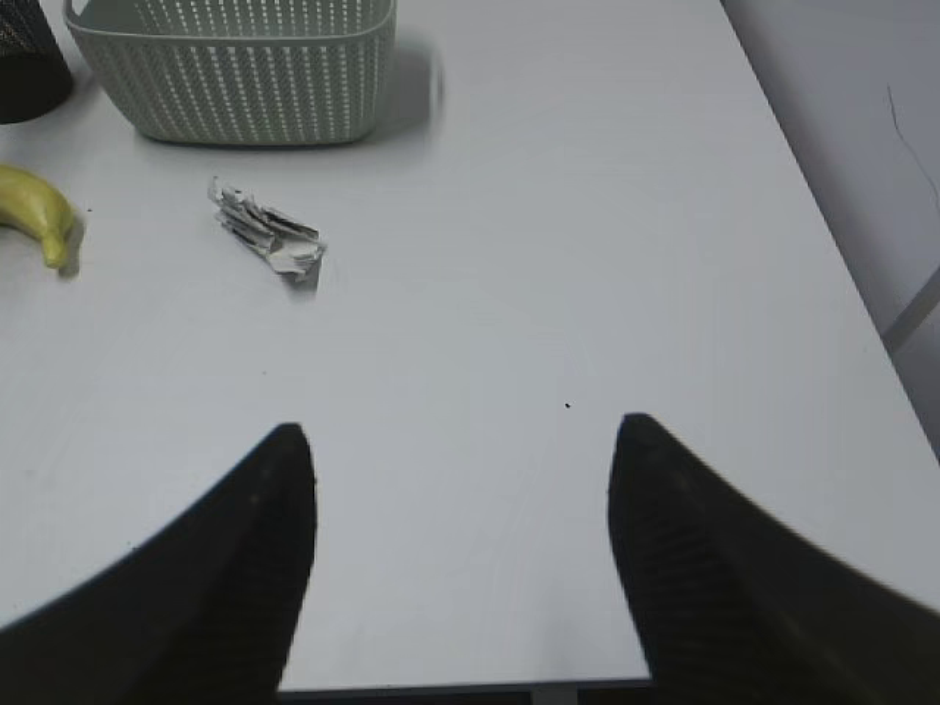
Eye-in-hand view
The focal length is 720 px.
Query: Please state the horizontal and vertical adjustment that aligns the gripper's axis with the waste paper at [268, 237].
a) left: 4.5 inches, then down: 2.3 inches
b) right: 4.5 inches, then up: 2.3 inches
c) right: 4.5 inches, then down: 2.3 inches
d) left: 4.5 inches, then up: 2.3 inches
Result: a
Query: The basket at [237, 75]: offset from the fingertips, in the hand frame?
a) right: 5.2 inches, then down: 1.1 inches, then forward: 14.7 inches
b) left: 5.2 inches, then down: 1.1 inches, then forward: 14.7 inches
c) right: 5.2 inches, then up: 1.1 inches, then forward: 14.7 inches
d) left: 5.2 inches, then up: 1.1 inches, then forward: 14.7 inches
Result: d
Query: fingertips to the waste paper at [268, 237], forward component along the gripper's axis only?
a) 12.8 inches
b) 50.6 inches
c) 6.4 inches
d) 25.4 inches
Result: a
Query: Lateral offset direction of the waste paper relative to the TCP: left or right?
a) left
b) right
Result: a
